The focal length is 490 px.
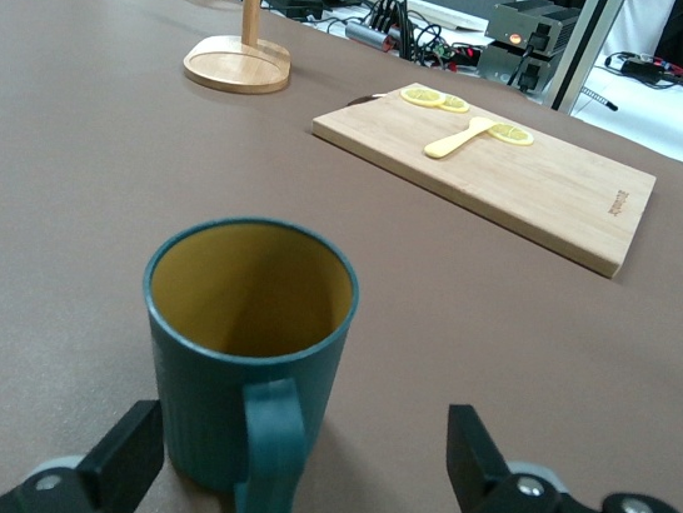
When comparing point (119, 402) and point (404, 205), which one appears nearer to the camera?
point (119, 402)

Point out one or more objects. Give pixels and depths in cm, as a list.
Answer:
- cup (250,340): 26.1 cm

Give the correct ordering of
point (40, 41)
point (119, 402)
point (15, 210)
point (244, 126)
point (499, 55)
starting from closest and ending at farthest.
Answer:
point (119, 402), point (15, 210), point (244, 126), point (40, 41), point (499, 55)

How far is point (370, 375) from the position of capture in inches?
11.13

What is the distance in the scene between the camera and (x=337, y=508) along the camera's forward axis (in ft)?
0.72

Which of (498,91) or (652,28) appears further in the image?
(652,28)

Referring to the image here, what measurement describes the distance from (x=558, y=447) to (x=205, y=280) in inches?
8.19

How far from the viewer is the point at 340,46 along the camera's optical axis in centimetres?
83.6

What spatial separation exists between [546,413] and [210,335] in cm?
19.5

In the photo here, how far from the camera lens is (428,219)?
431 mm

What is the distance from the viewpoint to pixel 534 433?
0.27 metres

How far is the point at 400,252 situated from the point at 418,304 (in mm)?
59

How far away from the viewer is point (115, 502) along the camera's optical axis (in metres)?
0.12

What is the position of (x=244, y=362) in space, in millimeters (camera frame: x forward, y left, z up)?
(155, 31, -34)

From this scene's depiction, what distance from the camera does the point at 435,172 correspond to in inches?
18.57

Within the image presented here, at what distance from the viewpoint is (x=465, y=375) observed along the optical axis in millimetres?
295

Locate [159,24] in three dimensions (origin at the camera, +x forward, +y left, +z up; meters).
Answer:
(0.768, 0.294, 0.375)

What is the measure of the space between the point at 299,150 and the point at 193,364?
362mm
